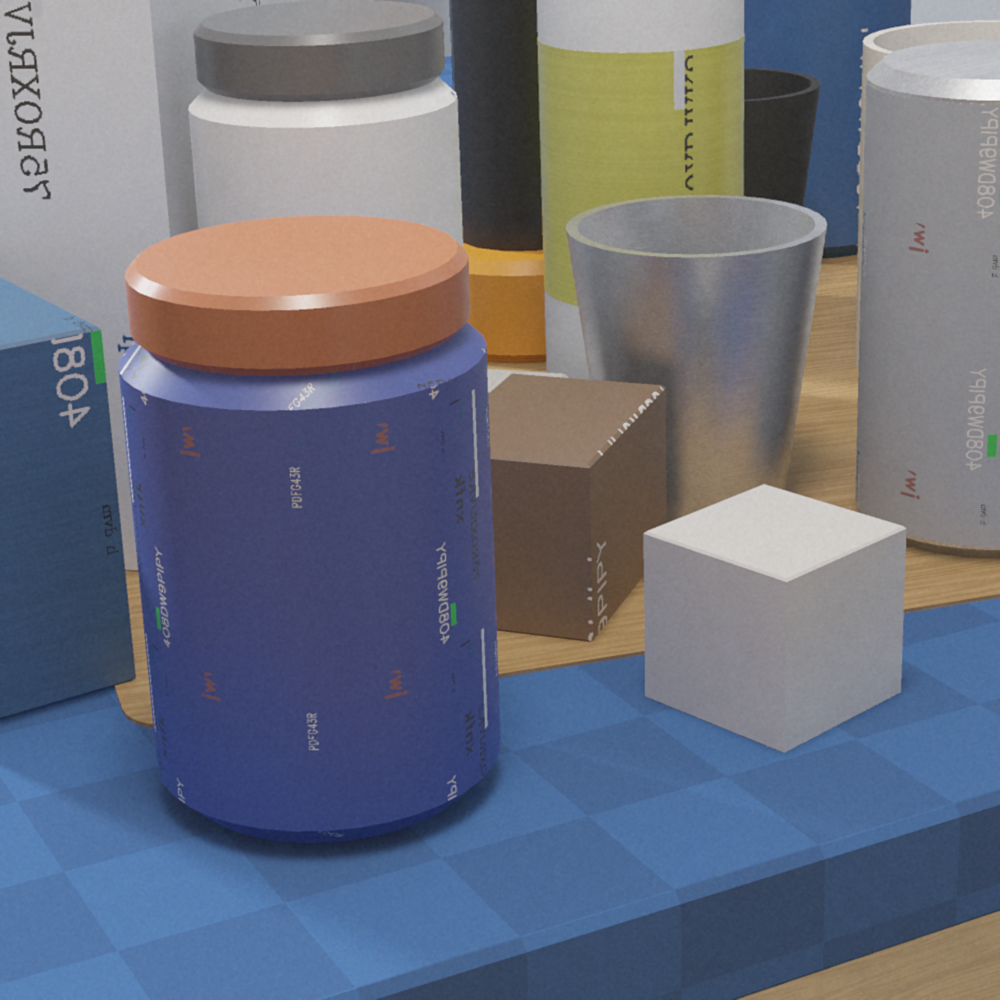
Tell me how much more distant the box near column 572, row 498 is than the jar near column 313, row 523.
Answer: About 4.1 inches.
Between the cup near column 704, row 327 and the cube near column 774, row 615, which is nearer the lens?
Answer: The cube is in front.
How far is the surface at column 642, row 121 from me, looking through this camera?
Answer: Close to 24.6 inches.
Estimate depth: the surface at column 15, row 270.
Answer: 21.7 inches from the camera.
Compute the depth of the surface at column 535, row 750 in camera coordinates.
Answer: I'd say 18.8 inches.
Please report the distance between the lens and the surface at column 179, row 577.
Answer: I'd say 16.7 inches.
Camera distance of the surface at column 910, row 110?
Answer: The depth is 21.0 inches.
